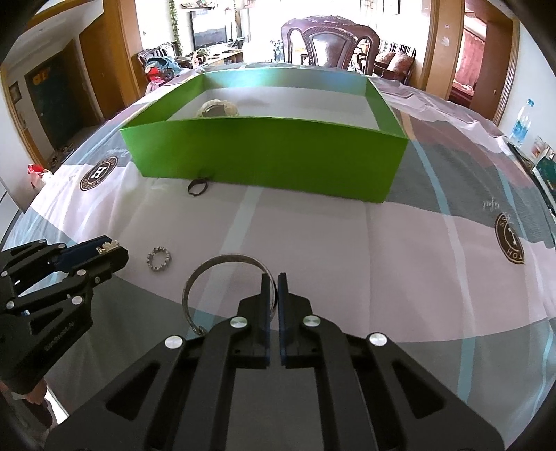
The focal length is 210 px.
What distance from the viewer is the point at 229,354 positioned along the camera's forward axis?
0.205 feet

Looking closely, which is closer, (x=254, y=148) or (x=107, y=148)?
(x=254, y=148)

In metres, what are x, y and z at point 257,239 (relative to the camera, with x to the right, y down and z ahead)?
(-0.014, 0.011, 0.169)

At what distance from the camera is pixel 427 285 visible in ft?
0.445

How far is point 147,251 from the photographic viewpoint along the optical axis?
164 mm

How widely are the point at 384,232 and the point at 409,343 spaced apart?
96 mm

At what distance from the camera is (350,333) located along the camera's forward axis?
0.122 meters

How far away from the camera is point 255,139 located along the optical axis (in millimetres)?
160

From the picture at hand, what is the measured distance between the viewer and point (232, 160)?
0.598ft

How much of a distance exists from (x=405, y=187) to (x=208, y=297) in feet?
0.726

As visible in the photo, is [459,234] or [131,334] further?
[459,234]

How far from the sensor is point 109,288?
0.140 meters

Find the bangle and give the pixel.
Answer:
(222, 260)

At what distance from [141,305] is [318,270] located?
14.0 centimetres

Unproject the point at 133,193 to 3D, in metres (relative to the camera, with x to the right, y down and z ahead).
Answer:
(-0.166, -0.039, 0.210)

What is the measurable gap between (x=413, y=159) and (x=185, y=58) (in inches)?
145.15

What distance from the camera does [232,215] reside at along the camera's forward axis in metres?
0.185

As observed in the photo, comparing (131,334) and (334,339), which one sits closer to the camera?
(334,339)
